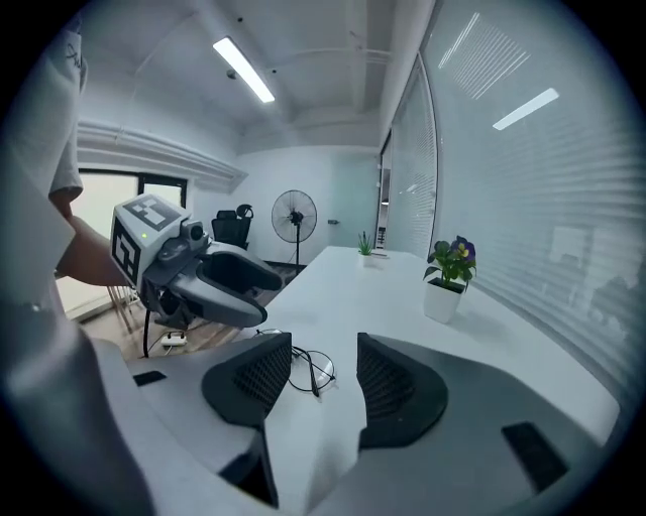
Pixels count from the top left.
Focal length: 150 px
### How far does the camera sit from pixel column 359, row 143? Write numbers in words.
Two hundred forty-five centimetres.

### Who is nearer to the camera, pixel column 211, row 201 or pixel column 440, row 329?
Pixel column 440, row 329.

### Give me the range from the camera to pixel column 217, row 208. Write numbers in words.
Two hundred eighty centimetres.

